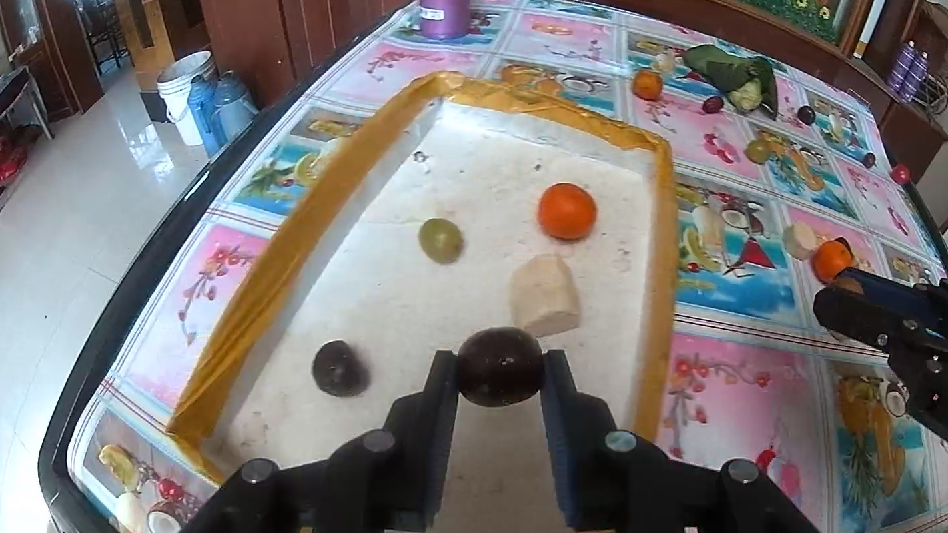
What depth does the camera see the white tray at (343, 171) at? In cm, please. 22.0 centimeters.
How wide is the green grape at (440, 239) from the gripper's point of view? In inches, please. 1.1 inches.
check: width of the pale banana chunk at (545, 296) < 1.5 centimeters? Nope.
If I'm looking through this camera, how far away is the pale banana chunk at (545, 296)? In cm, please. 19.2 centimeters.
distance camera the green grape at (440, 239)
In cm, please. 22.2 centimeters.
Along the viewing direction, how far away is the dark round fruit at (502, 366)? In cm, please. 10.9 centimeters.
